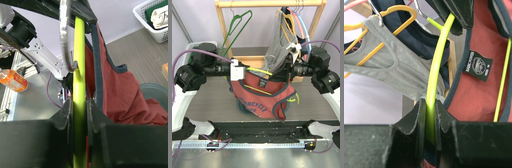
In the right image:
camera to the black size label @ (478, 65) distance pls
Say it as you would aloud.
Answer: Twenty centimetres.
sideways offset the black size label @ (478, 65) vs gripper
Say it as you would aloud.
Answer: Right seven centimetres.
